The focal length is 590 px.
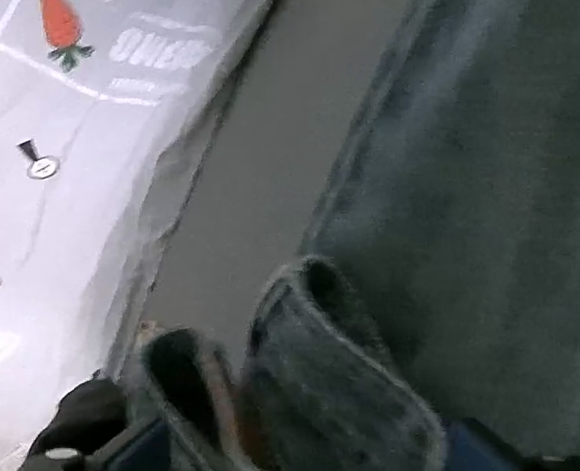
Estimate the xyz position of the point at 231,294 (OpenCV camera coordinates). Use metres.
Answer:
(-0.045, 0.045, 0.448)

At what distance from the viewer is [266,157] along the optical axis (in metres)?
0.424

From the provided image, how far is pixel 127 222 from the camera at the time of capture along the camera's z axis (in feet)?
1.794

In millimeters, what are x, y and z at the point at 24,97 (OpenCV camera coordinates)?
(-201, -107, 405)

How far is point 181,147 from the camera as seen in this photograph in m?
0.504

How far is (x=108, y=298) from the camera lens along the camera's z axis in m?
0.620

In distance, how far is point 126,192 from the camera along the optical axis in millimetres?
518

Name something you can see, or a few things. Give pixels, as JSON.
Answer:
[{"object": "jeans", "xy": [343, 415]}]

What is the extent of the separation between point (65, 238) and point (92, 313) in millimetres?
126

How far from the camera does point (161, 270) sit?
0.605m

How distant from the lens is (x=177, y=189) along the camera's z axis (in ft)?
1.768

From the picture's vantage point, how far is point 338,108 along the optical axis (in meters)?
0.342
